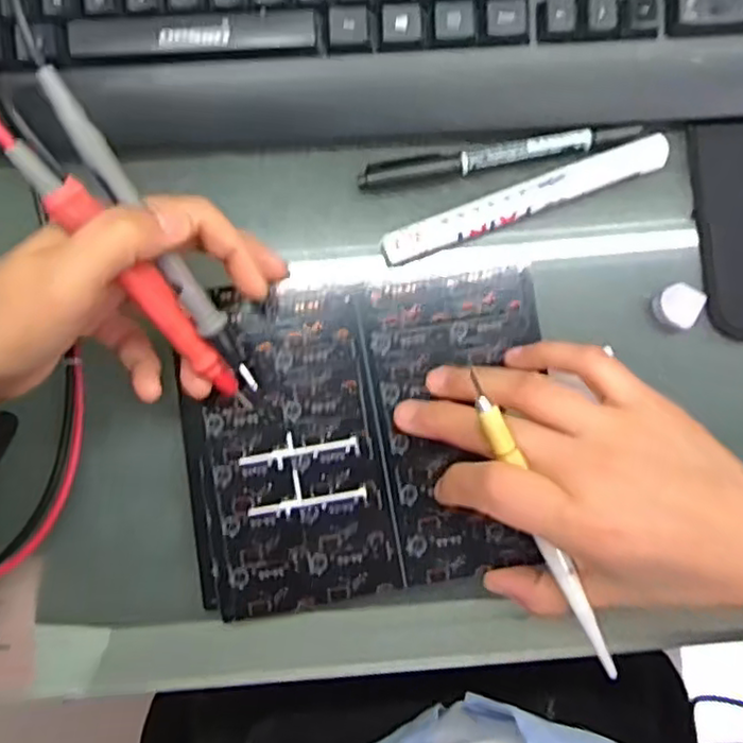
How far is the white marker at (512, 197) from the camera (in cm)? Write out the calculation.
Opposite edges: (382, 254), (670, 146)
True span across the view ≈ 14.9 cm
Span in pixels = sqrt((670 - 382)^2 + (254 - 146)^2) = 308 px
Focal length ≈ 720 px
Distance = focal length * true span / span in pixels = 720 * 14.9 / 308 = 34.8 cm
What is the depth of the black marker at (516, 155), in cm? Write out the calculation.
Opposite edges: (356, 180), (643, 132)
True span across the view ≈ 14.2 cm
Span in pixels = sqrt((643 - 356)^2 + (180 - 132)^2) = 291 px
Distance = focal length * true span / span in pixels = 720 * 14.2 / 291 = 35.1 cm
